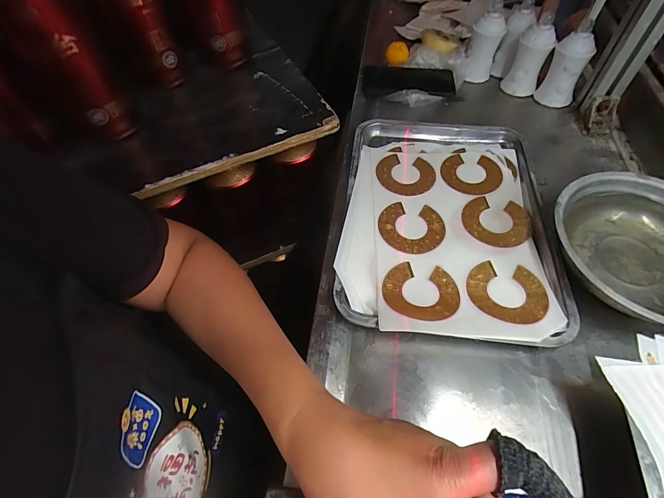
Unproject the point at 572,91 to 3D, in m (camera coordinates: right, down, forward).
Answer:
(0.402, -0.263, 0.573)

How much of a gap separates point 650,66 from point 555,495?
727 mm

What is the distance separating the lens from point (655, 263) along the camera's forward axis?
1.305 feet

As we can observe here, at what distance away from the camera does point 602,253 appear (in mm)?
409

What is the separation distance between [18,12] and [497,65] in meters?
0.692

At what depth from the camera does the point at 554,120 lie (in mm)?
581

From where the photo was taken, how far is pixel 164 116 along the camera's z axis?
0.489 metres

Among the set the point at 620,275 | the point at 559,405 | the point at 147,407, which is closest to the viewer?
the point at 147,407

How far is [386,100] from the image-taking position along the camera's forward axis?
2.014 feet

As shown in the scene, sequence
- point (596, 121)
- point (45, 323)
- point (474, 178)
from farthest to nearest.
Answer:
1. point (596, 121)
2. point (474, 178)
3. point (45, 323)

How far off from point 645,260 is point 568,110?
0.309m

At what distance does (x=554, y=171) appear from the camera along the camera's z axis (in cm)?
55.5

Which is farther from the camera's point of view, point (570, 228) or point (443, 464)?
point (570, 228)

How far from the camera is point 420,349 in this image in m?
0.364

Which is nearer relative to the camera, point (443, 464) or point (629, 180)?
point (443, 464)

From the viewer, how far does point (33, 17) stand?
35.2 centimetres

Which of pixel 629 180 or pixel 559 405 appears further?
pixel 629 180

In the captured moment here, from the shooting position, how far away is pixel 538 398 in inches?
13.09

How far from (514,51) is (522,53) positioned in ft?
0.105

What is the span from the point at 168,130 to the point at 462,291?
0.446 metres

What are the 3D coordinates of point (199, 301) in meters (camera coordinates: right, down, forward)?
(-0.111, 0.044, 0.288)

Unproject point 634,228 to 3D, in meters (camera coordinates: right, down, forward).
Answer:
(0.367, -0.025, 0.417)

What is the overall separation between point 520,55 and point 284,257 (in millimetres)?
552
